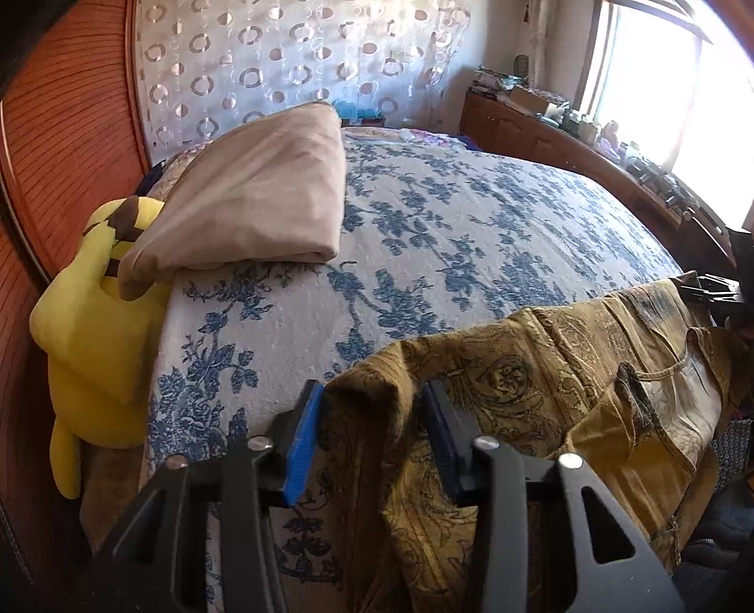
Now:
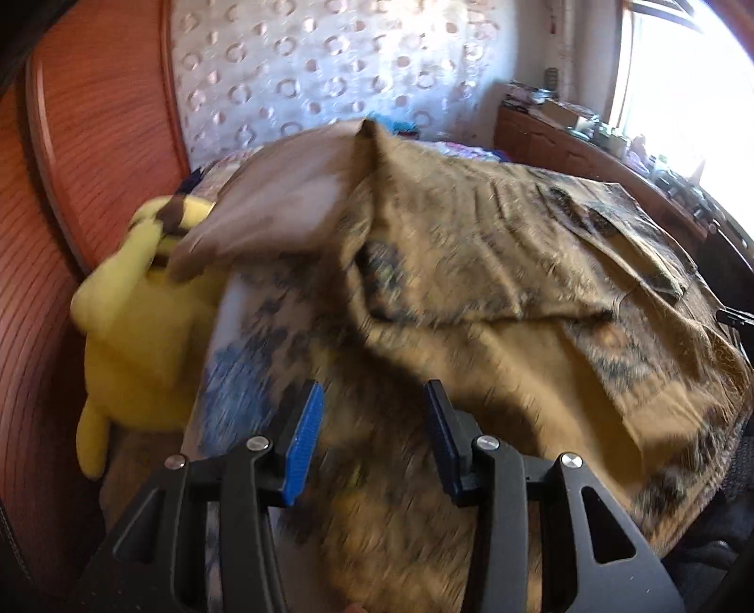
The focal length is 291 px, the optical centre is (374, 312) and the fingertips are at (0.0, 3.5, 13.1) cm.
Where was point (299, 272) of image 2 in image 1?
[247, 278]
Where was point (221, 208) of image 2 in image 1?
[165, 212]
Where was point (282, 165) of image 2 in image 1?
[231, 159]
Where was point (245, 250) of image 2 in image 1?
[184, 263]
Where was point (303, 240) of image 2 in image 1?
[247, 246]
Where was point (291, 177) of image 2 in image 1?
[239, 172]
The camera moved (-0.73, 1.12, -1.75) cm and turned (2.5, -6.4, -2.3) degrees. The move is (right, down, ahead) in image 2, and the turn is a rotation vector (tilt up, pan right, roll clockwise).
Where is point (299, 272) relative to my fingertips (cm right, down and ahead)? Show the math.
Same point in image 1: (247, 278)
Lens distortion: small
With the camera's turn undone = (247, 278) rotated by (-2.5, 6.4, 2.3) degrees = (286, 288)
Disparity in y = 288 − 272 = 16 px
Pixels from centre = 288 − 312 = -24 px
Depth = (focal length × move down − pixels from centre × move ahead) / disparity = (291 × 1.12 − (-24) × (-1.75)) / 16 = (325.92 − 42) / 16 = 283.92 / 16 = 17.7 cm
Right of the camera = (x − centre x) × depth / focal length = (299 − 374) × 17.7 / 291 = -4.6 cm
Down from the camera = (y − centre y) × depth / focal length = (272 − 312) × 17.7 / 291 = -2.4 cm
From the fingertips = (right, down, depth) − fingertips = (-4.6, -2.4, 17.7) − (0.0, 3.5, 13.1) = (-4.6, -5.9, 4.6) cm
Between the fingers? no
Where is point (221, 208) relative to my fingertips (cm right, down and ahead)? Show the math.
Same point in image 1: (165, 212)
Lens distortion: too large to triangulate
Depth by eye ≈ 20.3 cm
Right of the camera ≈ -12.6 cm
Down from the camera ≈ -8.6 cm
From the fingertips = (right, down, depth) − fingertips = (-12.6, -8.6, 20.3) − (0.0, 3.5, 13.1) = (-12.6, -12.1, 7.2) cm
Between the fingers? no
